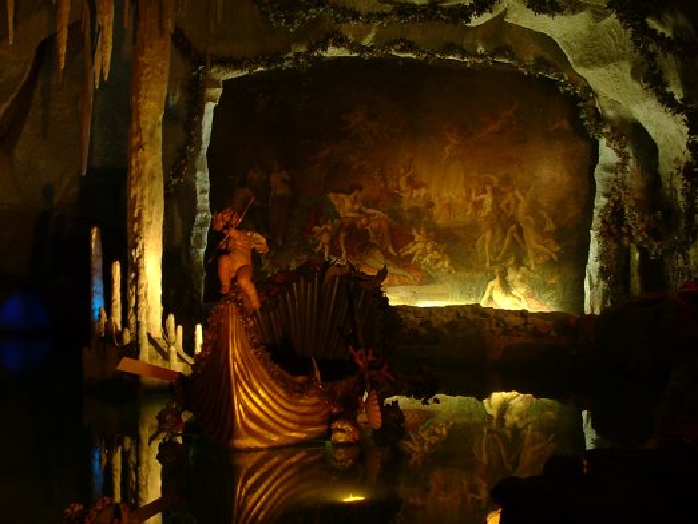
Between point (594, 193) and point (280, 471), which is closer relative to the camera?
point (280, 471)

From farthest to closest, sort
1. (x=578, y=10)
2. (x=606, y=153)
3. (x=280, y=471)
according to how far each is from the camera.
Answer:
(x=606, y=153), (x=578, y=10), (x=280, y=471)

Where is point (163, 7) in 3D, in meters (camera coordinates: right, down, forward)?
(-1.91, -2.62, 8.96)

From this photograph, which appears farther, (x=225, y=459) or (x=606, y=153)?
(x=606, y=153)

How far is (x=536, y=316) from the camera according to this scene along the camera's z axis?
43.3ft

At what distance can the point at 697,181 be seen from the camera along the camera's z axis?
11668 mm

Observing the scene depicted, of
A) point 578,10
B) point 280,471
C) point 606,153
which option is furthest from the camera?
point 606,153

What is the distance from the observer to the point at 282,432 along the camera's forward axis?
6730 millimetres

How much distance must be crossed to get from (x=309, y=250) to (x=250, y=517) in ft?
30.9

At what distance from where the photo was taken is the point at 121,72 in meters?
20.1

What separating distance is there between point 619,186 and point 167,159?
7.19m

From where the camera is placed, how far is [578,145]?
14.2 m

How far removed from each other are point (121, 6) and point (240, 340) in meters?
11.6

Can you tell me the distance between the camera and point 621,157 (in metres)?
13.6

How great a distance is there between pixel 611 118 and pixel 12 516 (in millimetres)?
11374

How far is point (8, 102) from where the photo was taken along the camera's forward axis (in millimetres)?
12821

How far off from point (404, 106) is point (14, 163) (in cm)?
682

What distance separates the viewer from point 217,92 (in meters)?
13.7

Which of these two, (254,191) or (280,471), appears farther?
(254,191)

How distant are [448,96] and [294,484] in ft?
32.8

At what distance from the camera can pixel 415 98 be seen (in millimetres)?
14489

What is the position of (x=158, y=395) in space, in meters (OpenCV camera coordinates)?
(-2.04, 1.42, 9.21)

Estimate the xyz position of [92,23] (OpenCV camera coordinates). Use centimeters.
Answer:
(-387, -360, 1313)
